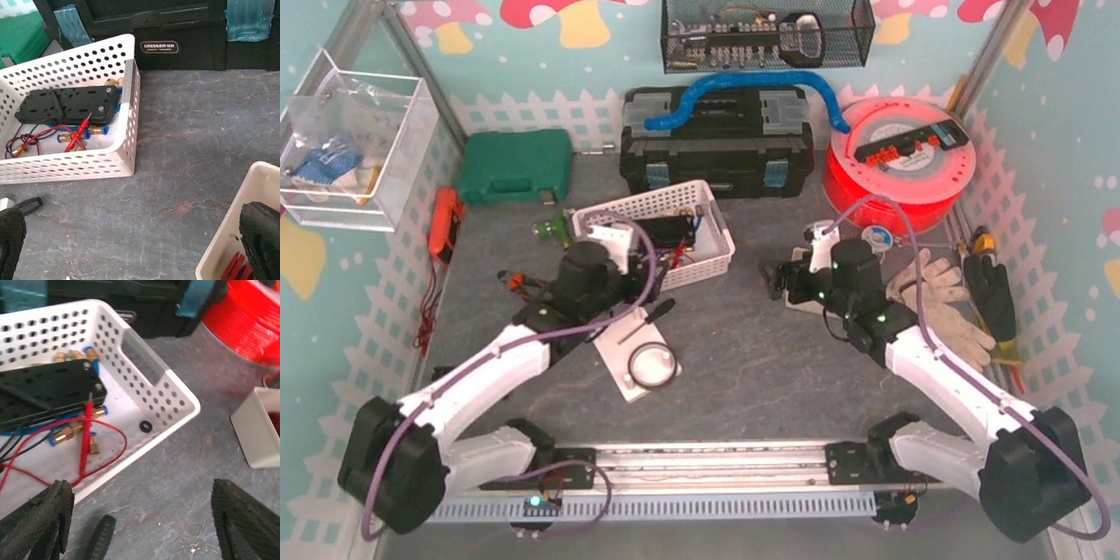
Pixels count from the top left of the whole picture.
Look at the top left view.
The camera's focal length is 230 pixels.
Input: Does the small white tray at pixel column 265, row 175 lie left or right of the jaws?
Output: right
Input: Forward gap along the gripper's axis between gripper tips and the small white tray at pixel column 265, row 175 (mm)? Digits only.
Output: 87
